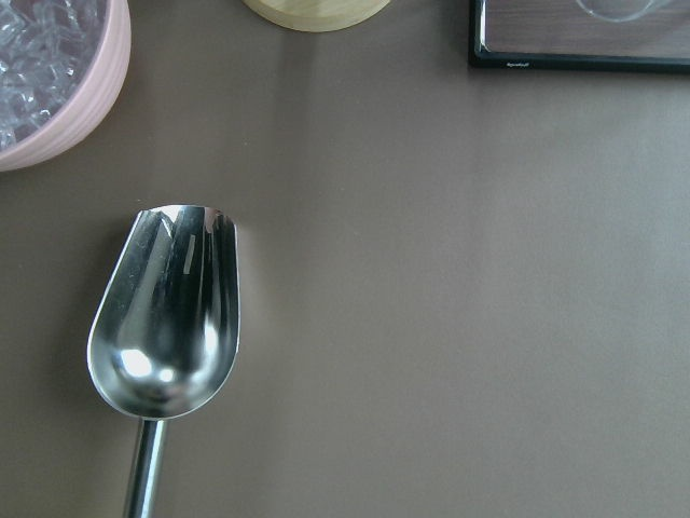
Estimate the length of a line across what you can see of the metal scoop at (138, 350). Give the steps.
Physical size ≈ 9.6 cm
Edges: (89, 332), (222, 383)
Size in the image = √((222 − 89)² + (383 − 332)²) = 142 px
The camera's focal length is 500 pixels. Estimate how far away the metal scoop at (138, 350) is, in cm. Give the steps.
Distance from the camera = focal length × physical size / size in the image = 500 × 9.6 / 142 = 33.8 cm
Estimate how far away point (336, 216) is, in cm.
37.3
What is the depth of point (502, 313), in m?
0.370
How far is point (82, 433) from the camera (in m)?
0.365
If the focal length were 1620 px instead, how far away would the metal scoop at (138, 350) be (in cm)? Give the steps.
Distance from the camera = focal length × physical size / size in the image = 1620 × 9.6 / 142 = 109.5 cm
